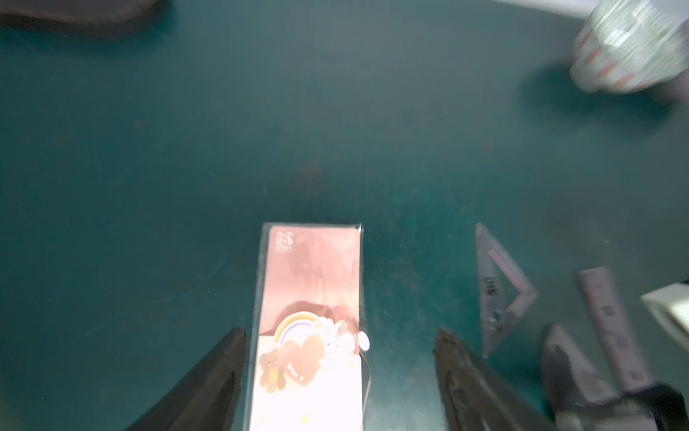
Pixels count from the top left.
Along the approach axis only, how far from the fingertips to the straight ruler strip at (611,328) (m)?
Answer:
0.093 m
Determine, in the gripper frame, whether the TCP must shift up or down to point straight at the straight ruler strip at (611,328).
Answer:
down
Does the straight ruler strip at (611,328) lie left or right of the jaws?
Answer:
right
